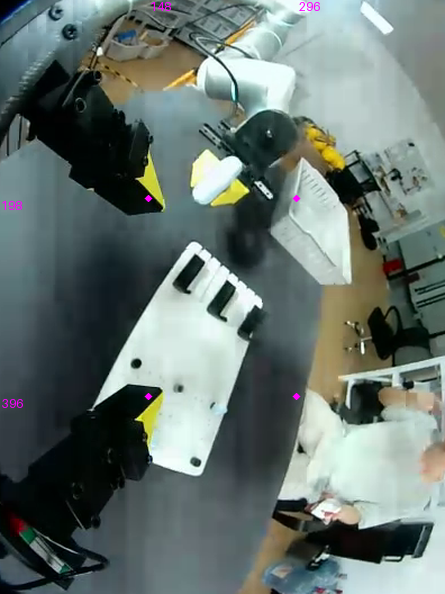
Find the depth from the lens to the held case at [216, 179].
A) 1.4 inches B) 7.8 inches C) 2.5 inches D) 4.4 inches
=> B
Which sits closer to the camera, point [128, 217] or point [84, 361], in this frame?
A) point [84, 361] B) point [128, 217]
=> A
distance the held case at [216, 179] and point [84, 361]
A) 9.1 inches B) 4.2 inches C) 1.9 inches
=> A
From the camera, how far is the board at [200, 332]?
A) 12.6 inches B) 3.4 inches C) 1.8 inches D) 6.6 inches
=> A
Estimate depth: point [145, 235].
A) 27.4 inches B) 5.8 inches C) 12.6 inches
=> C
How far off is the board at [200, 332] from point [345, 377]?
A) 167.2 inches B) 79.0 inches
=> B
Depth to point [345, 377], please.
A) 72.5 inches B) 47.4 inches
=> A
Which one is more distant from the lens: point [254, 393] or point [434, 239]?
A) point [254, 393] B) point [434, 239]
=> B
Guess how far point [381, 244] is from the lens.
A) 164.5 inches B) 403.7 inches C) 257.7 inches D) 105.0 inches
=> A
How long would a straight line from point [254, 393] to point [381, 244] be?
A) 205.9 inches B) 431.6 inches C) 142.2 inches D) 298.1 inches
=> A
